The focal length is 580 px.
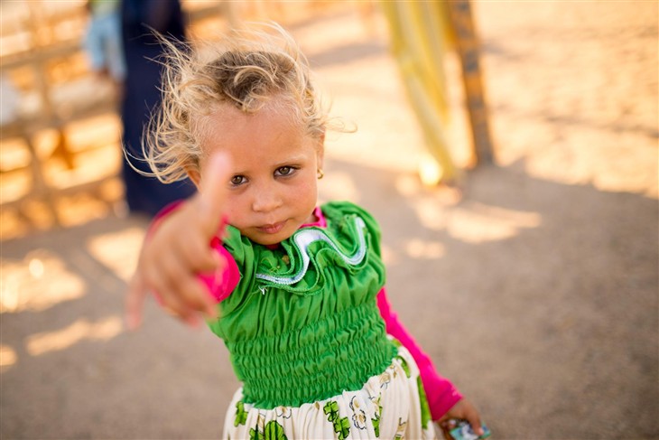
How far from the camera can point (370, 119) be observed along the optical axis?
5961 mm

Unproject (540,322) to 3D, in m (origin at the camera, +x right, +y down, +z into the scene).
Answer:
(0.96, 0.47, 2.67)

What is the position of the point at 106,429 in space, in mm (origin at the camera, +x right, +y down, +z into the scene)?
(-1009, 946, 2635)

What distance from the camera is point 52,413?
2.79m

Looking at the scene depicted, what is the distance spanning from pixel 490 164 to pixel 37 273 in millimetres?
3456

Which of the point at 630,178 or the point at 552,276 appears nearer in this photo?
the point at 552,276

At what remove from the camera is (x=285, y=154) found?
4.21 ft

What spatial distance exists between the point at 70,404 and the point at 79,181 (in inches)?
126

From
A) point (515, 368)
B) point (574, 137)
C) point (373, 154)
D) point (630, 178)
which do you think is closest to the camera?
point (515, 368)

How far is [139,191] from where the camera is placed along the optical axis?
4855mm

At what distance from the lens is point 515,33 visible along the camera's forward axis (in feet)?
24.1

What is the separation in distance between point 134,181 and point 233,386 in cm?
266

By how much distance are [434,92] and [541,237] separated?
4.43 ft

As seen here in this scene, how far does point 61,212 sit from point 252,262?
476 centimetres

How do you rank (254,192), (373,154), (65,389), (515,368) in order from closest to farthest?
1. (254,192)
2. (515,368)
3. (65,389)
4. (373,154)

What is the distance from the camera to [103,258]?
438 centimetres

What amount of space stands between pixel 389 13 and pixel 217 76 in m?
2.82

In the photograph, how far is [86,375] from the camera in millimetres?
3047

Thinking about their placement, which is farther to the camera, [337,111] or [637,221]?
[337,111]

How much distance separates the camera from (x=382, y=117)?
595 centimetres

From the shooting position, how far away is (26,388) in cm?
299

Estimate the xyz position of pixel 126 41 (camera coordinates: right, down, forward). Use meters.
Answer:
(-1.50, -1.33, 4.33)

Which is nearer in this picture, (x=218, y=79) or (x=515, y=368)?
(x=218, y=79)
